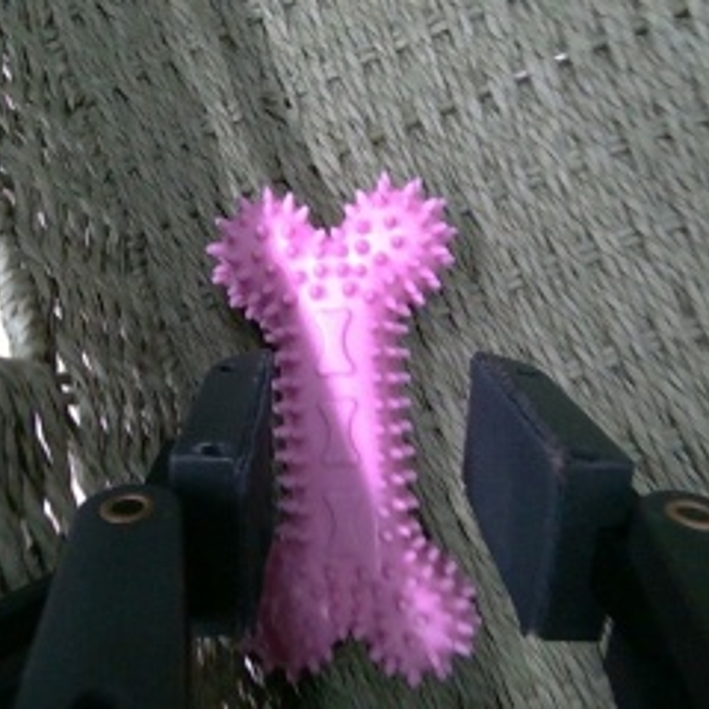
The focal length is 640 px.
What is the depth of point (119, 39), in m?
0.19
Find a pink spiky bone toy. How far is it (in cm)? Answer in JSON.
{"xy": [347, 444], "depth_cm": 13.9}
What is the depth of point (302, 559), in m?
0.14
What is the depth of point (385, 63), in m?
0.17
